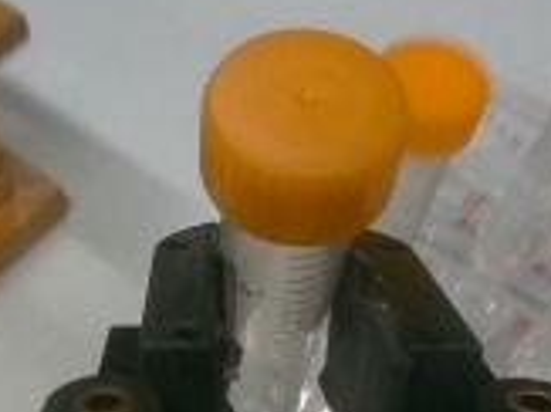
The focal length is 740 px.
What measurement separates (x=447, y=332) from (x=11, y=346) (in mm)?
181

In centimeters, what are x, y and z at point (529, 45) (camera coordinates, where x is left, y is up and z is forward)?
(-10.9, 6.9, 33.4)

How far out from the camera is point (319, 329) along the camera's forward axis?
0.323ft

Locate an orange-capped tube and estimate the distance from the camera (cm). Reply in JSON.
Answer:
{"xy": [299, 207], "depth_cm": 6.0}

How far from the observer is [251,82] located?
0.062 meters

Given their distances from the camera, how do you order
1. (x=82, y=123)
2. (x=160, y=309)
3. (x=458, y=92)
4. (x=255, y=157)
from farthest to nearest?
(x=82, y=123) > (x=458, y=92) > (x=160, y=309) > (x=255, y=157)

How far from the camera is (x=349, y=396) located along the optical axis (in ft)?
0.289

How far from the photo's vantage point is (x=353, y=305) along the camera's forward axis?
8.8 cm

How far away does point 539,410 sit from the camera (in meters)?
0.072

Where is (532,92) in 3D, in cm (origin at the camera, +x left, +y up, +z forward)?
(-10.4, 4.6, 31.5)

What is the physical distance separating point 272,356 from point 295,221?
4.0cm

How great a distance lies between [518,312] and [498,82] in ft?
0.553

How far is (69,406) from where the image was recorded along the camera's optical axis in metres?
0.066

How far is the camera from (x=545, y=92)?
1.037 ft

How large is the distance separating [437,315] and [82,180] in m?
0.208

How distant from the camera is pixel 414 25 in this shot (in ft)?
1.104

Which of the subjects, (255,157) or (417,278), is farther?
(417,278)

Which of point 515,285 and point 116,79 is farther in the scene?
point 116,79
